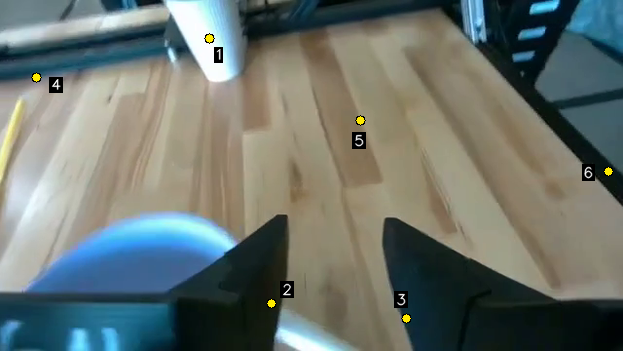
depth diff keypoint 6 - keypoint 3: 0.198 m
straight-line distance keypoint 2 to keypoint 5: 0.303 m
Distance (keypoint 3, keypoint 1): 0.394 m
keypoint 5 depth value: 0.359 m
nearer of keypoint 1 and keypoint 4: keypoint 1
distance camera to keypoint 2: 0.078 m
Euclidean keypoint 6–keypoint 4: 0.740 m
